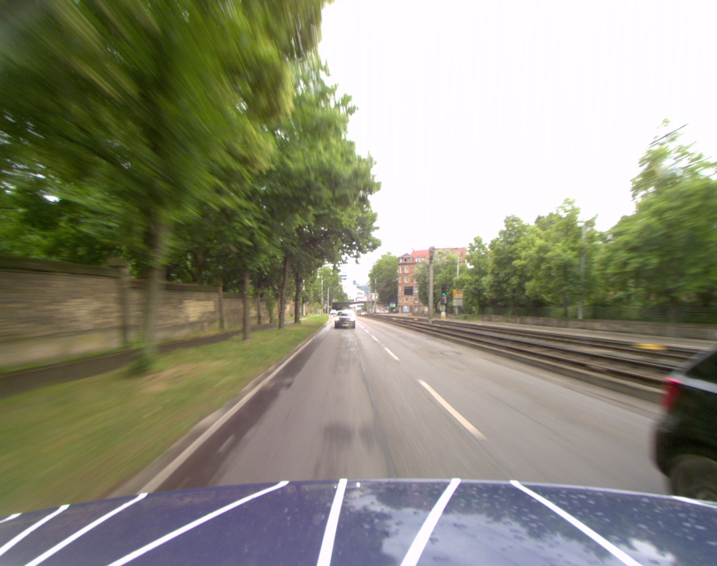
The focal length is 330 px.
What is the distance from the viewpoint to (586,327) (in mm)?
26523

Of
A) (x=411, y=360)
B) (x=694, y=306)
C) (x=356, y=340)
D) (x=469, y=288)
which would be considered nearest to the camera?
(x=411, y=360)

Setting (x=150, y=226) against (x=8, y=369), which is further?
(x=8, y=369)

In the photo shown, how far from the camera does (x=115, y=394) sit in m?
5.54

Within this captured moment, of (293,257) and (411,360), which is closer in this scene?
(411,360)

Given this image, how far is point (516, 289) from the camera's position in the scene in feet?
132

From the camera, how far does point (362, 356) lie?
11494mm

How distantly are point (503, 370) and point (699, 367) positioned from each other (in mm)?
6597

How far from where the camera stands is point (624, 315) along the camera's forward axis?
3008 cm

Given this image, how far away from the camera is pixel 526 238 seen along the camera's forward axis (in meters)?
40.4

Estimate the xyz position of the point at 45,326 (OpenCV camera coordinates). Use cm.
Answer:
(-783, 108, 792)

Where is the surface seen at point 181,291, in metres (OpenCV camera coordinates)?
(-7.97, 0.41, 14.66)

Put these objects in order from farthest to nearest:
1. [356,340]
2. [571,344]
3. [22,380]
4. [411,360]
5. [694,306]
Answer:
[694,306], [356,340], [571,344], [411,360], [22,380]

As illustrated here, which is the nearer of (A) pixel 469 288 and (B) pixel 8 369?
(B) pixel 8 369

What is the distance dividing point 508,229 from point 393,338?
99.9ft

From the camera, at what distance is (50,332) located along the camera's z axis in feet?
26.3

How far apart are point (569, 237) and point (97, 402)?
115 ft

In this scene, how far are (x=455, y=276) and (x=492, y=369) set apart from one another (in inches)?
2147

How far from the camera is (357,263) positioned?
2898 cm

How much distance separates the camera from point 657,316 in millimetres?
28429

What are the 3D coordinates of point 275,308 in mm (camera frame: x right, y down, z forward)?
(-8474, 2590, 33432)

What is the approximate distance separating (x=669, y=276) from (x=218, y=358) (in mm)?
25499

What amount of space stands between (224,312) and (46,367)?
1161 cm
